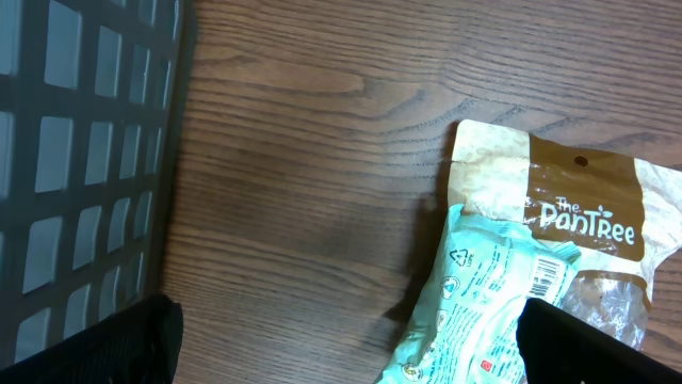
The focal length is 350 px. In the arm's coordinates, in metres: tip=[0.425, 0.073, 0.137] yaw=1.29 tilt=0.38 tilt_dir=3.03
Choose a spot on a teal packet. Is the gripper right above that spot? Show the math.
Teal packet: pixel (496, 268)
Where the gripper would land: (355, 224)
Offset right in the image: about 0.075 m
Offset up in the image: about -0.013 m
Image right, in the arm's axes = (cos(yaw), sin(yaw)) = (cos(1.29), sin(1.29)) = (0.277, 0.961)
Image up, in the arm's axes = (-sin(yaw), cos(yaw)) = (-0.961, 0.277)
Move = offset right * image right + offset up * image up = 0.075 * (0.277, 0.961) + (-0.013) * (-0.961, 0.277) = (0.033, 0.068) m
Goal = tip + move = (0.425, 0.073) + (0.033, 0.068) = (0.458, 0.141) m
Length of the move = sqrt(0.033^2 + 0.068^2) = 0.076 m
Lined up (within 0.02 m)? 0.076 >= 0.02, so no
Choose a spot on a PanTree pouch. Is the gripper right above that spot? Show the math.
PanTree pouch: pixel (593, 197)
Where the gripper would land: (355, 224)
Offset right in the image: about 0.137 m
Offset up in the image: about 0.023 m
Image right, in the arm's axes = (cos(yaw), sin(yaw)) = (cos(1.29), sin(1.29)) = (0.277, 0.961)
Image up, in the arm's axes = (-sin(yaw), cos(yaw)) = (-0.961, 0.277)
Move = offset right * image right + offset up * image up = 0.137 * (0.277, 0.961) + 0.023 * (-0.961, 0.277) = (0.016, 0.138) m
Goal = tip + move = (0.425, 0.073) + (0.016, 0.138) = (0.441, 0.211) m
Length of the move = sqrt(0.016^2 + 0.138^2) = 0.139 m
Lined up (within 0.02 m)? 0.139 >= 0.02, so no
